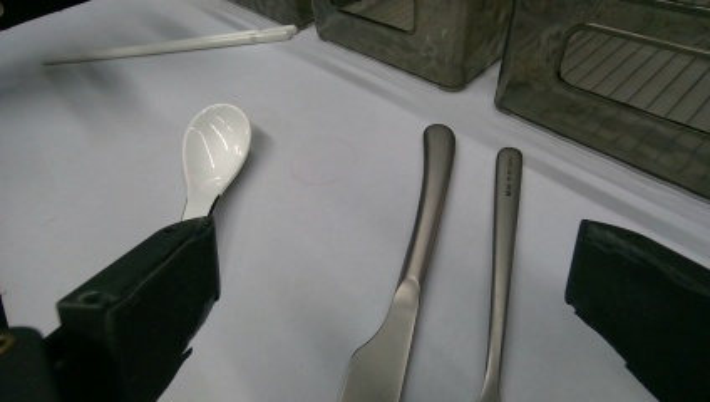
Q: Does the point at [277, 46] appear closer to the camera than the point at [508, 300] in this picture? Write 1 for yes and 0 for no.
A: 0
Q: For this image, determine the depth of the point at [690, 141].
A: About 155 mm from the camera.
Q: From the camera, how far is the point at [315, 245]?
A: I'd say 177 mm.
